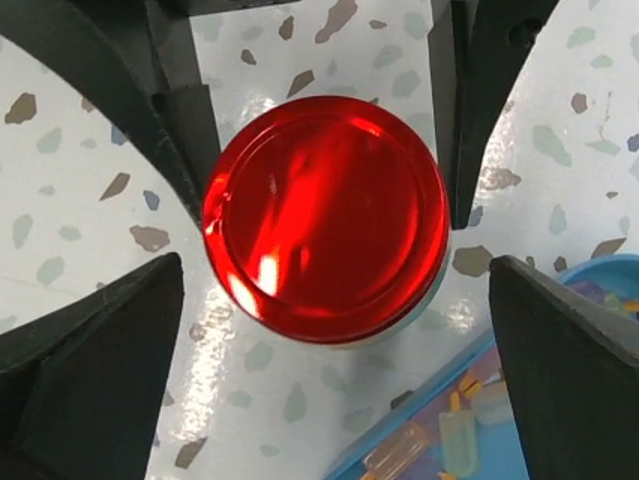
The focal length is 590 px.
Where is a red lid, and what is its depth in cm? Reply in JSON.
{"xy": [329, 213], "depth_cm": 14.7}
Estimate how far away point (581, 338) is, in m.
0.094
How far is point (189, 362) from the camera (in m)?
0.274
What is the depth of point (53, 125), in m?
0.305
